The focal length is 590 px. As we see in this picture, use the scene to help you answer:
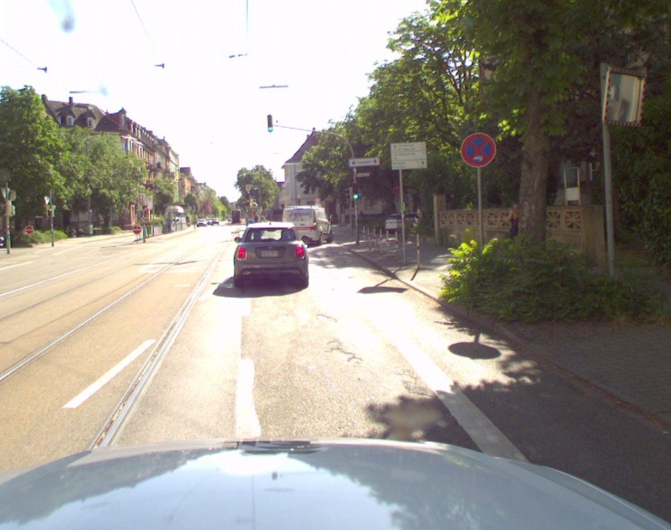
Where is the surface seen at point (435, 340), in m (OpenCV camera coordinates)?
(1.14, 0.88, 7.45)

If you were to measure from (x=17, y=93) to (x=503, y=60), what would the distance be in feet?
163

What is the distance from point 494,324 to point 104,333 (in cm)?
526

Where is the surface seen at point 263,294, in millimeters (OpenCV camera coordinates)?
(-1480, 543, 11528)

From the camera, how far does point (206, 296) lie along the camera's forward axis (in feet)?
36.2

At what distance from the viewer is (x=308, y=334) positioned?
25.0ft

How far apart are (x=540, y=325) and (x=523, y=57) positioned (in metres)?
3.94

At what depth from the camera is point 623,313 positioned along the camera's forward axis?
8092 millimetres

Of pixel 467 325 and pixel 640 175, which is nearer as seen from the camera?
pixel 467 325

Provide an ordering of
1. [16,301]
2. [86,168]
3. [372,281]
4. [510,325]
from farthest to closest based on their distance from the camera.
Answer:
[86,168]
[372,281]
[16,301]
[510,325]

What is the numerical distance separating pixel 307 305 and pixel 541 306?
366 centimetres

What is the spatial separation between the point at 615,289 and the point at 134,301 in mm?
7591

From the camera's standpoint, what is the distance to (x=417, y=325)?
8.46 m

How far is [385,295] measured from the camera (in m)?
11.6

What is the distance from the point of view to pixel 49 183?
156ft

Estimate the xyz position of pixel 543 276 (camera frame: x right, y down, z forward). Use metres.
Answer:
(2.79, 0.13, 8.67)

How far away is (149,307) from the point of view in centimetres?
970

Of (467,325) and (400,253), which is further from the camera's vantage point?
(400,253)

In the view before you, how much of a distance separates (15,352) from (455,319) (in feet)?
19.4

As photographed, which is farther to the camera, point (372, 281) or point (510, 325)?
point (372, 281)

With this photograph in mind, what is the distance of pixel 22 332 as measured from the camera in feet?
25.5

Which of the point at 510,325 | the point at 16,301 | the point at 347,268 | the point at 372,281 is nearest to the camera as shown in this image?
the point at 510,325

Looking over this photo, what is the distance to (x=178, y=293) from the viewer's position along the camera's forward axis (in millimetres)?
11396
